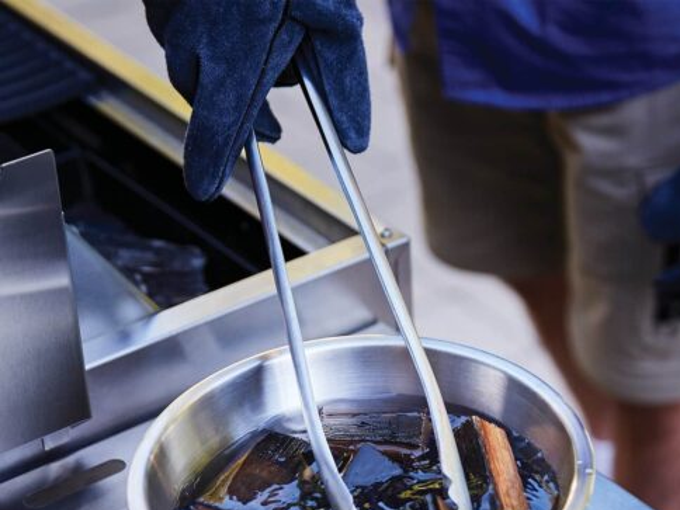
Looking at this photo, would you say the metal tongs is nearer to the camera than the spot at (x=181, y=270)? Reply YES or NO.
YES.
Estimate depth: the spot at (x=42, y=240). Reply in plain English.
It's about 104.3 cm away.
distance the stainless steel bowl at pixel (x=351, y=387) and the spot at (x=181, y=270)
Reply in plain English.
Best guess: 30.4 cm.
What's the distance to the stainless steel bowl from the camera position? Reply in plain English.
The stainless steel bowl sits about 110.1 cm away.
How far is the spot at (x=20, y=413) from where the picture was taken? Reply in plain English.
109.4 cm from the camera.
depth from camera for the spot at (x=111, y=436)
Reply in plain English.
Maybe 119.8 cm.
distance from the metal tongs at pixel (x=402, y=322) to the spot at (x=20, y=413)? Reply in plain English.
Just about 24.0 cm.
